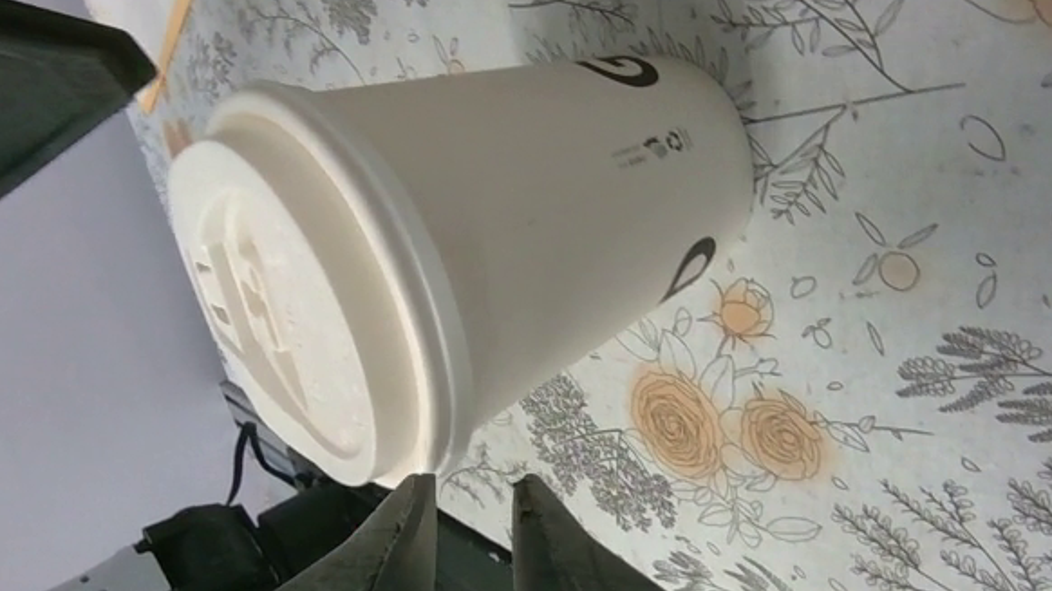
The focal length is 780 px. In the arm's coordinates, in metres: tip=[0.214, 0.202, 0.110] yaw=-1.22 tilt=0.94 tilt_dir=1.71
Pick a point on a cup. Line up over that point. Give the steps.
Cup: at (440, 225)
Going straight down, the gripper lands at: (814, 293)
Error right in the image ~ -0.022 m
Error up in the image ~ 0.043 m
Image right, in the arm's axes = (cos(yaw), sin(yaw)) = (cos(-1.22), sin(-1.22)) = (0.344, -0.939)
Image up, in the arm's axes = (-sin(yaw), cos(yaw)) = (0.939, 0.344)
Move = error right * image right + error up * image up = -0.022 * (0.344, -0.939) + 0.043 * (0.939, 0.344) = (0.033, 0.035) m
Target = tip + move = (0.214, 0.202) + (0.033, 0.035) = (0.247, 0.237) m
Length of the move = sqrt(0.033**2 + 0.035**2) = 0.048 m
Already lined up (within 0.02 m)? 0.048 >= 0.02, so no
